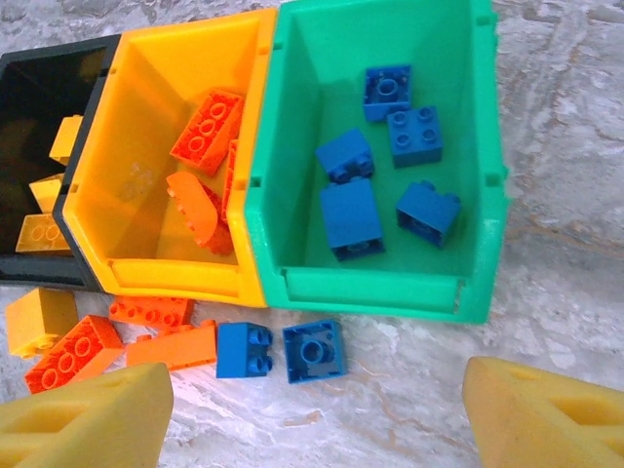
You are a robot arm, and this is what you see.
1. Sideways direction to move the gripper away from the studs-up blue lego near [244, 341]?
right
2. Which direction, right or left, takes the gripper farther from the yellow-orange bin near [133, 236]?
right
3. Do the gripper's fingertips sit more than 0.26 metres away from the smaller blue lego near [315, 348], measured in a straight line? (yes/no)
no
4. Would 0.26 metres of travel straight ahead put the fingertips further forward than the studs-up blue lego near [244, 341]? (yes/no)
yes
5. Which is it in the photo: is the smaller blue lego near [315, 348] up or down from the yellow-orange bin near [133, 236]?
down
